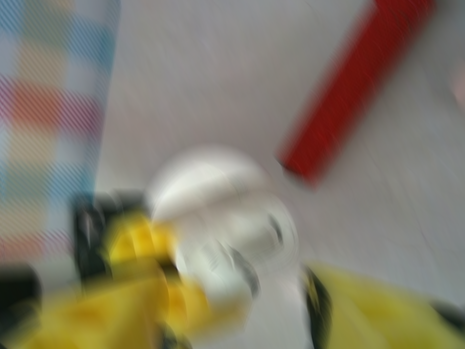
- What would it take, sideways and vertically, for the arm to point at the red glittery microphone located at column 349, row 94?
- Aligning the claw with the red glittery microphone located at column 349, row 94 in the gripper's own frame takes 9.7 cm to the right and 2.9 cm up.
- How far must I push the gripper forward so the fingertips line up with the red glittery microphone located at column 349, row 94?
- Ignoring sideways offset, the red glittery microphone located at column 349, row 94 is ahead of the fingertips along the gripper's pointing direction by 17.2 cm.
